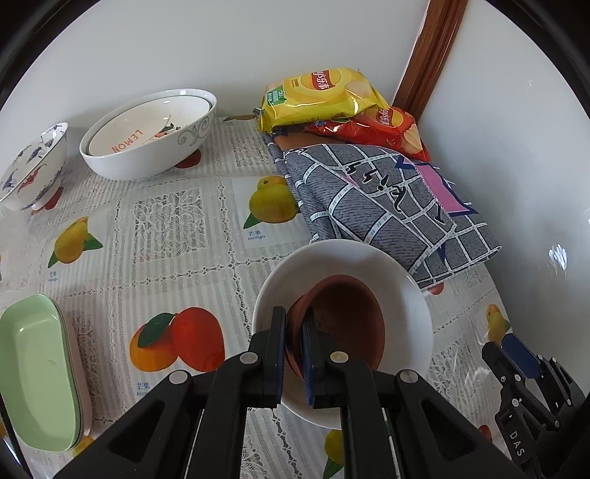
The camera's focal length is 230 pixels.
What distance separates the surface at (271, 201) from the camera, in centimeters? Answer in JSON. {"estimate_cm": 24.0}
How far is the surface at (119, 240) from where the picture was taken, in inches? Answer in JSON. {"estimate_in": 7.3}
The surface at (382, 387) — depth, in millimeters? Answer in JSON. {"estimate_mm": 64}
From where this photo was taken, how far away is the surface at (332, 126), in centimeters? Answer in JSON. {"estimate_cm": 30.2}
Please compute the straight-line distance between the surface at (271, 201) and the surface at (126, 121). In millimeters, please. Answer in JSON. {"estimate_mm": 282}
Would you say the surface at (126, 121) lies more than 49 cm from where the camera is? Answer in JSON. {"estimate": false}
